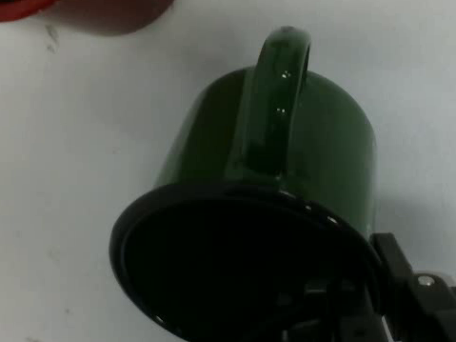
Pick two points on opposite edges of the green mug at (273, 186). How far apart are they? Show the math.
Real size ≈ 10.2 cm
Endpoints: (126, 293), (367, 119)
Size in the image = √((367 − 126)² + (293 − 119)²) = 297 px
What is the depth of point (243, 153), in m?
0.155
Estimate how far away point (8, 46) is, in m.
0.287
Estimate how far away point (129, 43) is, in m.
0.275
